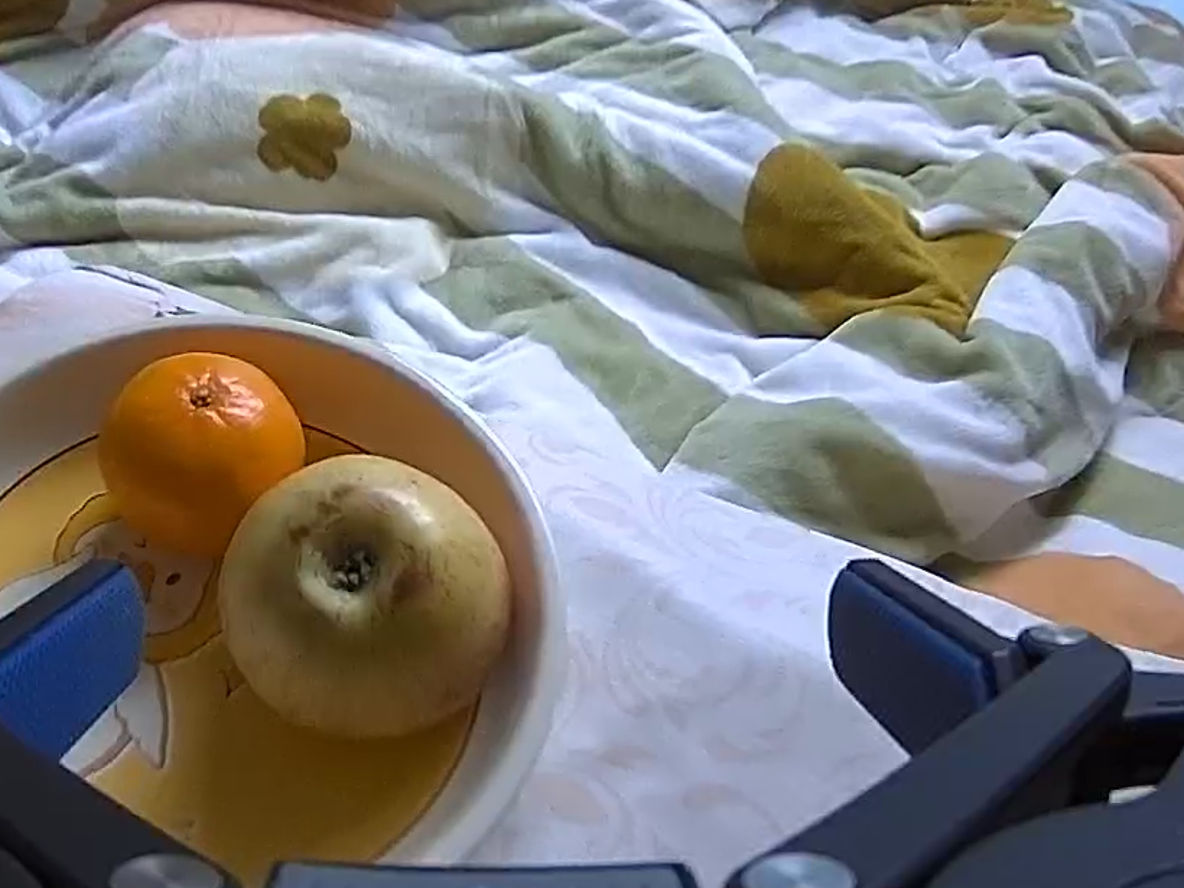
Does the green apple need to be pushed right or left to be horizontally centred in the photo?
right

Quick check: is the green apple more than 2 inches wide? Yes or no?
yes

Toward the small orange fruit at column 202, row 435, how far does the green apple at column 363, row 578 need to go in each camera direction: left/right, up/down, forward/back?
left by 1.8 inches, up by 1.1 inches and forward by 1.4 inches

